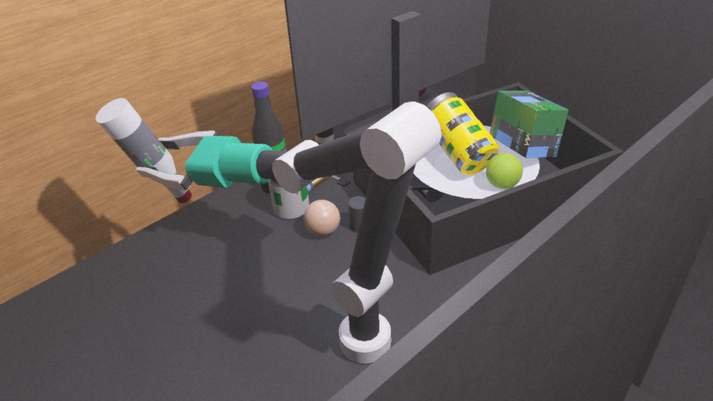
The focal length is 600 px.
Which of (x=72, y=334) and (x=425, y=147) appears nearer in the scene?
(x=425, y=147)

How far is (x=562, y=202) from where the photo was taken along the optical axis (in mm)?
1084

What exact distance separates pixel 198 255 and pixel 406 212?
38.5cm

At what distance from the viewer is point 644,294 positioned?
1103 millimetres

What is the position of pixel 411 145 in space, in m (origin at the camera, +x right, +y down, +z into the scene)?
(0.055, -0.056, 0.606)

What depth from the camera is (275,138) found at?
1.144 meters

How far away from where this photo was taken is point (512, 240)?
1.083 meters

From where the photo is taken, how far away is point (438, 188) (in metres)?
1.069

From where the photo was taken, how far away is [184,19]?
1.369 metres

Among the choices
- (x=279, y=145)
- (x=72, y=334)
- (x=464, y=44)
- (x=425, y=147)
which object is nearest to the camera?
(x=425, y=147)

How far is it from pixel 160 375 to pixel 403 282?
1.346 feet

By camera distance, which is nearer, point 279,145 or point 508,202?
point 508,202

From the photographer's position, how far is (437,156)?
117.4 centimetres

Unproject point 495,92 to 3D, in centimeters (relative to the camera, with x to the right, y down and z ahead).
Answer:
(29.1, -22.6, 126.2)

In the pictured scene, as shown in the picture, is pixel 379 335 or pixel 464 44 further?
pixel 464 44

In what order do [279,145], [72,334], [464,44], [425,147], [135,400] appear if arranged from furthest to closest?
1. [464,44]
2. [279,145]
3. [72,334]
4. [135,400]
5. [425,147]

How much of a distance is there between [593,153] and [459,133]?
27.4 cm

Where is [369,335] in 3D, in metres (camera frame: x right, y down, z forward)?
(0.019, 0.197, 0.879)

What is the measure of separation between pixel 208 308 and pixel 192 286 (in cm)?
6.2

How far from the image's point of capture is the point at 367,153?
63.5 cm

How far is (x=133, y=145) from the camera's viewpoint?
103.5 cm

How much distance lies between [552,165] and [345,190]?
43.3cm

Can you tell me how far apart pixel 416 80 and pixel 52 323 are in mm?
829
